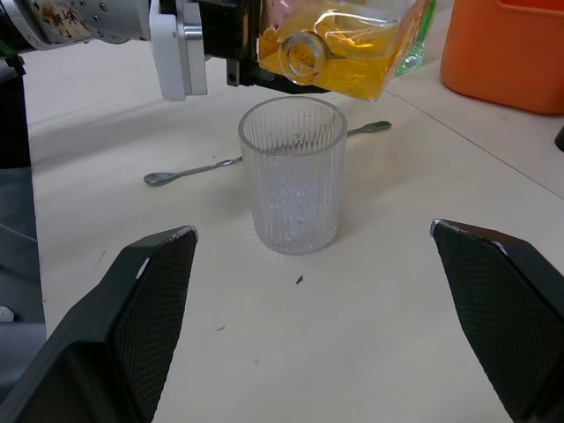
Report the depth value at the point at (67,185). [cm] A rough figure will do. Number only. 32
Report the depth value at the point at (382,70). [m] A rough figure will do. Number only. 0.20
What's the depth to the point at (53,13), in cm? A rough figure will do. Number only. 25
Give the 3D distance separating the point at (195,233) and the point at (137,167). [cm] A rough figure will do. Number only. 27
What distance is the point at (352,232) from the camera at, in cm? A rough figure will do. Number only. 28
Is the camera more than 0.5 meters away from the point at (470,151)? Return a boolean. False
